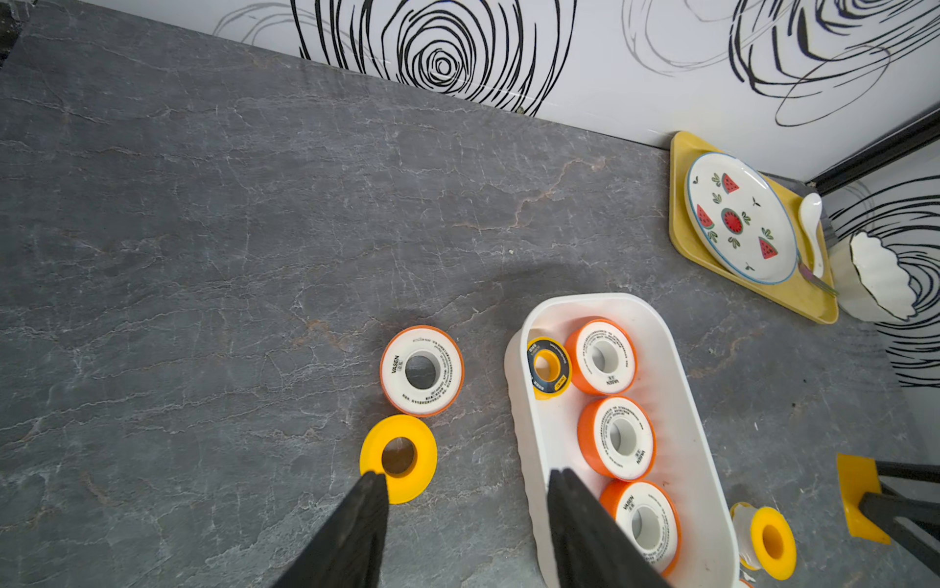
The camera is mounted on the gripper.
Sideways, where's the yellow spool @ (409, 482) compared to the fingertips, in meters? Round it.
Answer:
left: 0.04 m
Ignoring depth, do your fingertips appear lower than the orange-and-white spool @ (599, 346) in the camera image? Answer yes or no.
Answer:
yes
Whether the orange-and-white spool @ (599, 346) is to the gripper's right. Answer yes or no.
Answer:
yes
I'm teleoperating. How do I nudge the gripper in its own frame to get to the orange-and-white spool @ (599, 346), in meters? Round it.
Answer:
right: 0.14 m; down: 0.11 m; forward: 0.22 m
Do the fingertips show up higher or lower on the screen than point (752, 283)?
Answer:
lower
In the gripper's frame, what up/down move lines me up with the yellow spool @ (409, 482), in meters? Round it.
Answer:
down: 0.14 m
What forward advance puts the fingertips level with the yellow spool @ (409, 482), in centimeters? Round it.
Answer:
10 cm
